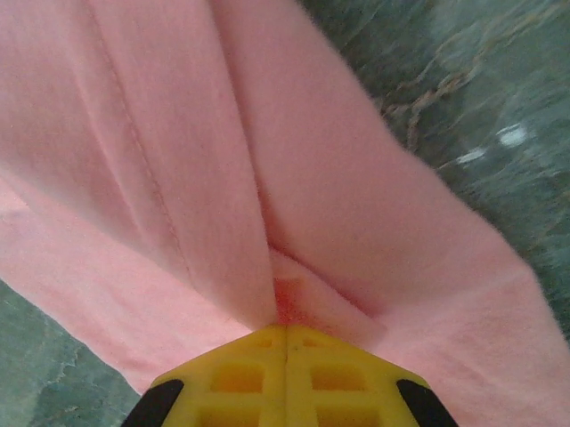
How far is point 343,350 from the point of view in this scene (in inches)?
2.95

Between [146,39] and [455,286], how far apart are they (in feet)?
0.35

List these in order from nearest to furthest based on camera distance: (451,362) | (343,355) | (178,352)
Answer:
(343,355)
(451,362)
(178,352)

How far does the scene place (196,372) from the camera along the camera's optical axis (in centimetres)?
6.7

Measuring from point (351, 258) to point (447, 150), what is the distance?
0.04 metres

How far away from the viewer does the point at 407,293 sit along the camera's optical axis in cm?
10.7

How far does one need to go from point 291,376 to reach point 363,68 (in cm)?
7.2

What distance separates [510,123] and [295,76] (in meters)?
0.06

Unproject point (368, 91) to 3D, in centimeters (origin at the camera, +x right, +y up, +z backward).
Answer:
(2.0, 3.0, -8.8)

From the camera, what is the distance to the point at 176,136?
96 millimetres

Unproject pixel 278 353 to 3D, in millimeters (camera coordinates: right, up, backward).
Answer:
(-2, -30, -74)

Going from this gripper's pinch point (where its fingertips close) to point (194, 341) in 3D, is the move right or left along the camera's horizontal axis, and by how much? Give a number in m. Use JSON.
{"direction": "left", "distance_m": 0.038}

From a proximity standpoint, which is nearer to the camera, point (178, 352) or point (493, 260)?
point (493, 260)

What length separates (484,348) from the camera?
0.11 meters

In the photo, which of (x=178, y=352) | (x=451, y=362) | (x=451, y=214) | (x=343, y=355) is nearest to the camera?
(x=343, y=355)

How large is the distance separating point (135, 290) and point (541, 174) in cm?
13.9

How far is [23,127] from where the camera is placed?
0.11m

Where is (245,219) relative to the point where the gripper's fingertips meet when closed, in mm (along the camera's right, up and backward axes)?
(-13, 33, -10)

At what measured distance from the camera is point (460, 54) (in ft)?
0.26

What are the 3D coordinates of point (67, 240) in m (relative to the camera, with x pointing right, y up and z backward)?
(-0.084, -0.011, -0.131)

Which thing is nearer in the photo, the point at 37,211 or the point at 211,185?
the point at 211,185

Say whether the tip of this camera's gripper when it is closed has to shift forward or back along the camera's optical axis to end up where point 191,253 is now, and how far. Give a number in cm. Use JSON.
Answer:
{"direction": "forward", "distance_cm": 2.0}

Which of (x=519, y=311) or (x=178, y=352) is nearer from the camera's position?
(x=519, y=311)

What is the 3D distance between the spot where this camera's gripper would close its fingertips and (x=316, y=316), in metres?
0.02

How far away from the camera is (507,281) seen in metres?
0.10

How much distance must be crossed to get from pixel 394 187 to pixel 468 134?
0.074ft

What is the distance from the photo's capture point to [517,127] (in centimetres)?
8.6
